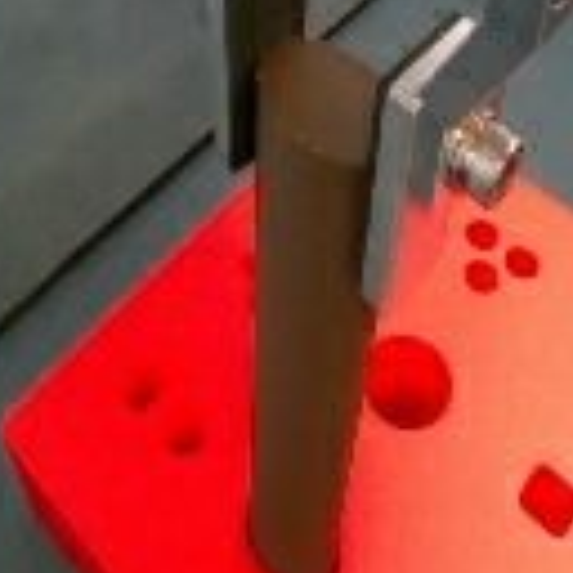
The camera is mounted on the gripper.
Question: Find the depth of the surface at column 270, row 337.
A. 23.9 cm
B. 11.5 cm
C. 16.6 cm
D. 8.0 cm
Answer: C.

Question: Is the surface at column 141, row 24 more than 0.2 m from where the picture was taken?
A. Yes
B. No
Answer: A.

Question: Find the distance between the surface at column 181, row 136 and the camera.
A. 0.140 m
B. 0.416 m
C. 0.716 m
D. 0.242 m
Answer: B.

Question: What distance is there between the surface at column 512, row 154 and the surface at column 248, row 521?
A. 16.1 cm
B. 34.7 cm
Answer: A.

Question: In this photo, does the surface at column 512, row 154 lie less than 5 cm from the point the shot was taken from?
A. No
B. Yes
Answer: A.

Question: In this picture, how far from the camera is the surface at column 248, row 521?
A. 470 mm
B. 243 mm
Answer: B.

